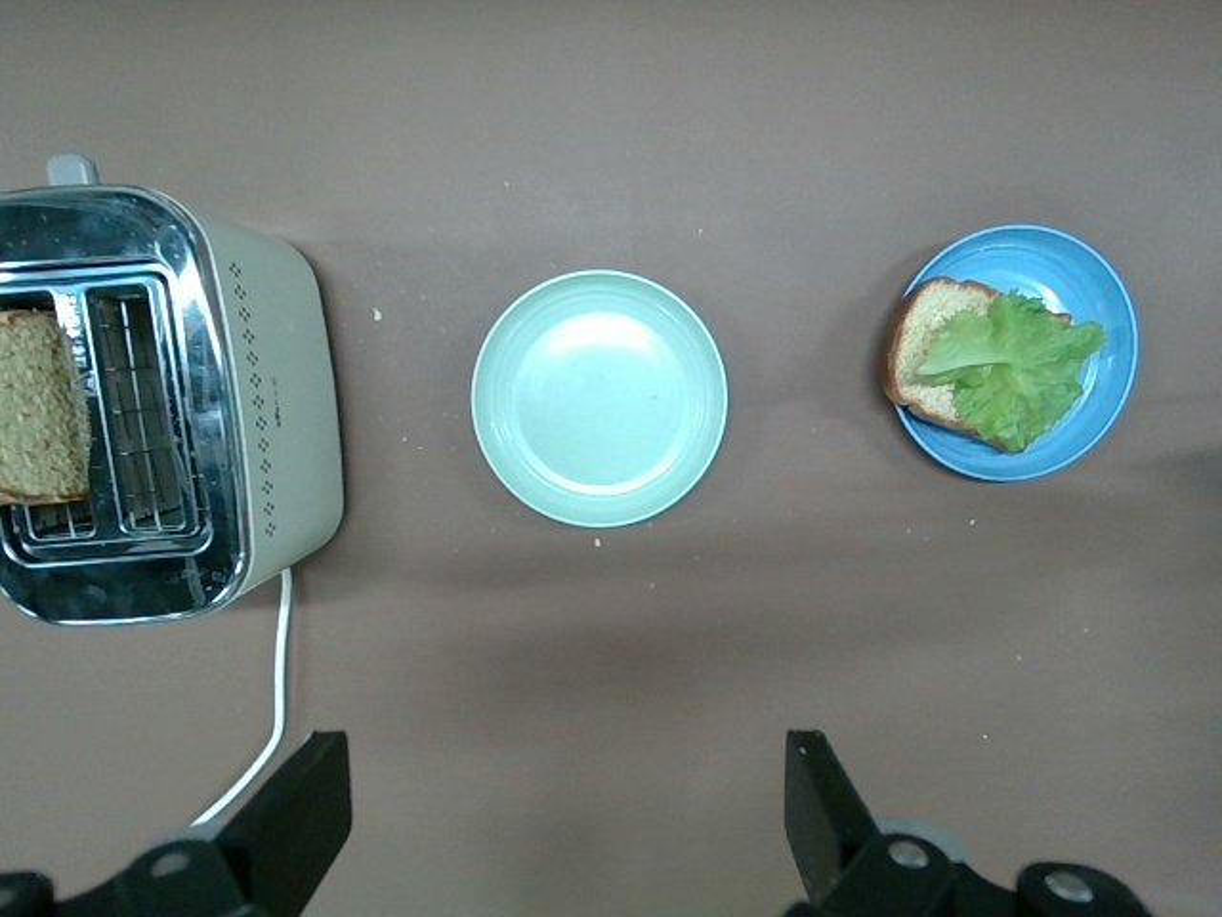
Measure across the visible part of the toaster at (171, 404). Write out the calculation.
Real span ≈ 23.8 cm
Edge pixels: (171, 199), (171, 618)
Span in the image = 618 - 199 = 419 px
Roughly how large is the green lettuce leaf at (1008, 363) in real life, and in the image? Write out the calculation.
Real span ≈ 10.3 cm
Edge pixels: (976, 428), (1040, 301)
Span in the image = √((1040 - 976)² + (428 - 301)²) = 142 px
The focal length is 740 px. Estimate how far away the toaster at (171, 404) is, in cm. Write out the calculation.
Distance from the camera = focal length × real span / span in the image = 740 × 23.8 / 419 = 42.0 cm
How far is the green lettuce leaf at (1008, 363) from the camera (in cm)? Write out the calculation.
Distance from the camera = focal length × real span / span in the image = 740 × 10.3 / 142 = 53.7 cm
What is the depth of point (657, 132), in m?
0.57
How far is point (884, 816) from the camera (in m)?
0.65
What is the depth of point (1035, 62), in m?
0.56
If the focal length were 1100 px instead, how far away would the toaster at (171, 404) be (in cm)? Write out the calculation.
Distance from the camera = focal length × real span / span in the image = 1100 × 23.8 / 419 = 62.5 cm
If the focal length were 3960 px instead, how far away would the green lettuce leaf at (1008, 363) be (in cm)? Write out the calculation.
Distance from the camera = focal length × real span / span in the image = 3960 × 10.3 / 142 = 287.2 cm
